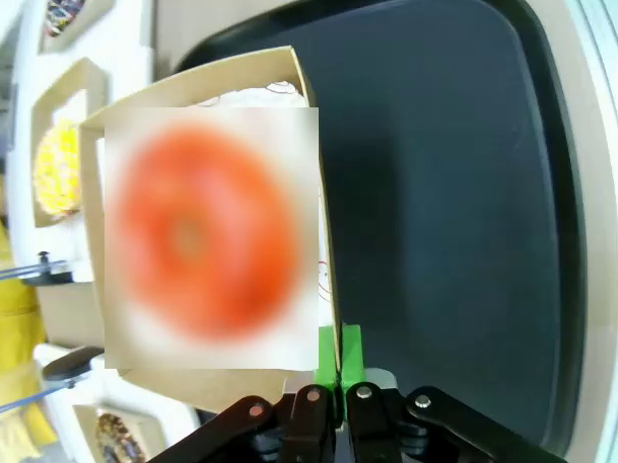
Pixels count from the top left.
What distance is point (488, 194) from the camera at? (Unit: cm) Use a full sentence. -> The camera is separated from point (488, 194) by 18.7 cm.
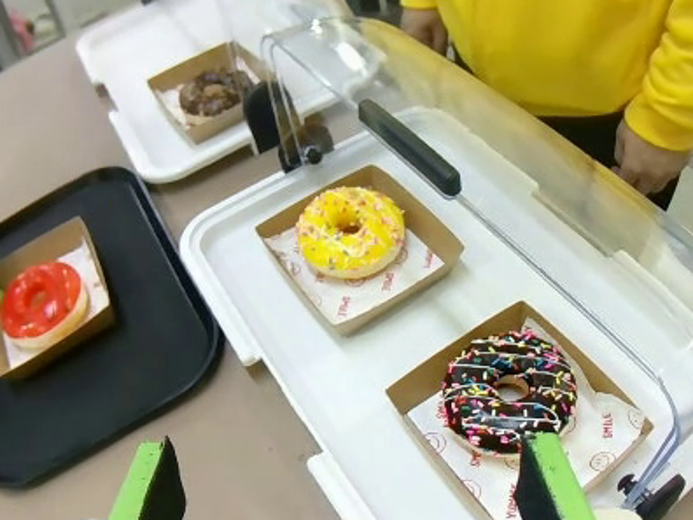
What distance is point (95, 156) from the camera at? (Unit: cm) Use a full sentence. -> The camera is separated from point (95, 156) by 77.5 cm.
